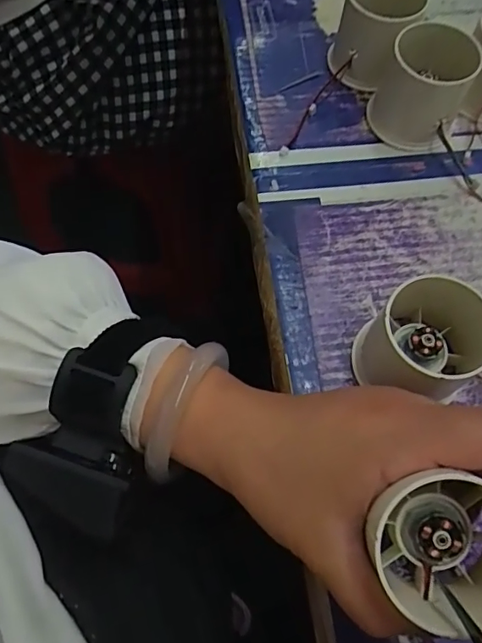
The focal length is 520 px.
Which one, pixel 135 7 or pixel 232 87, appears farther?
pixel 135 7

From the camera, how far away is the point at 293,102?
35.0 centimetres

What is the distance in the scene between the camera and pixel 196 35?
21.66 inches

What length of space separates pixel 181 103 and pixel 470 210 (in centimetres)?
37.9

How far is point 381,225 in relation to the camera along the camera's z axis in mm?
311

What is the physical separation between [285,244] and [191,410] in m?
0.12

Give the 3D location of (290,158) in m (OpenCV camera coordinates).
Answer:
(0.031, -0.103, 0.329)

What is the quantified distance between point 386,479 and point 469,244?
0.18m

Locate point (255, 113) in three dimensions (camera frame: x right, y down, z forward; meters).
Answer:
(0.010, -0.138, 0.346)

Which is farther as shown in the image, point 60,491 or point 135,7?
point 135,7

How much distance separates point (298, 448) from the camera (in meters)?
0.20

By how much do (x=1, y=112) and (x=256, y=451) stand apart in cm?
52.9

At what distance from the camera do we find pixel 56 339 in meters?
0.24

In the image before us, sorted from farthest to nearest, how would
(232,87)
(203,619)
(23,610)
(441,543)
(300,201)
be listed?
(232,87) > (300,201) > (203,619) > (23,610) > (441,543)

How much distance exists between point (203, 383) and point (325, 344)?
81 mm

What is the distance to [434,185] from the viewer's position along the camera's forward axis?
32.2 centimetres

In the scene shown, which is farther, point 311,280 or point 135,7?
point 135,7

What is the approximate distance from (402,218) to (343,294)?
0.215 ft

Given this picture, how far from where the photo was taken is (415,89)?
31.8 cm

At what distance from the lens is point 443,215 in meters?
0.31

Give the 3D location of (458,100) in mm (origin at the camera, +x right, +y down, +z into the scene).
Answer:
(128, -130, 307)

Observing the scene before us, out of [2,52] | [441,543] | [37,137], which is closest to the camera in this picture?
[441,543]

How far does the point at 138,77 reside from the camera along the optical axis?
22.01 inches
